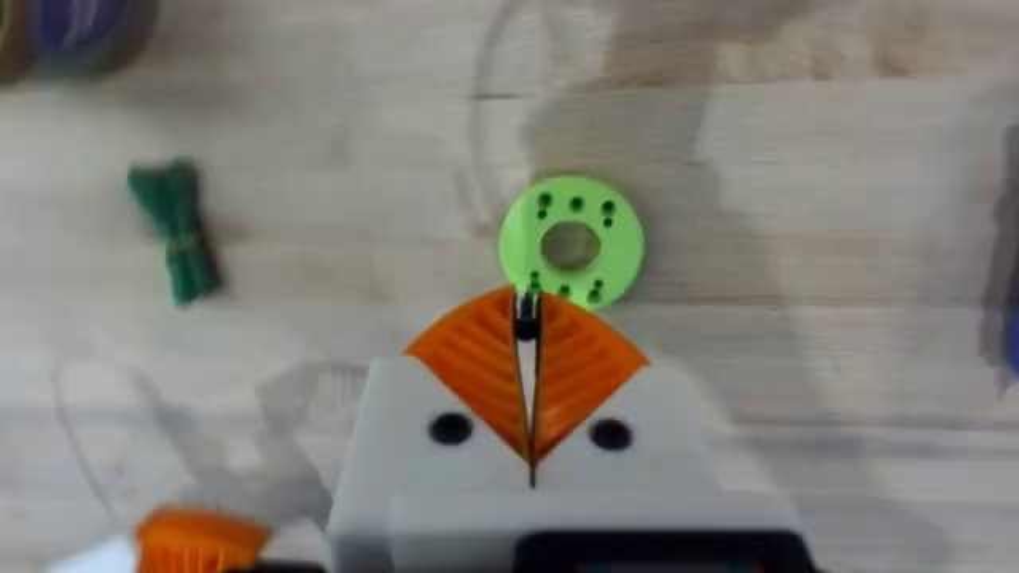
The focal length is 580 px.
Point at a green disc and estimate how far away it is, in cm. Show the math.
Location: (570, 241)
Opposite edges: (504, 221), (642, 257)
Size in the image = √((642 − 504)² + (257 − 221)²) = 143 px
True size ≈ 8.7 cm
Depth = focal length × true size / size in the image = 580 × 8.7 / 143 = 35.3 cm
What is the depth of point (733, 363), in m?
0.394
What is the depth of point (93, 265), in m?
0.418
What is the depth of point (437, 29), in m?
0.343
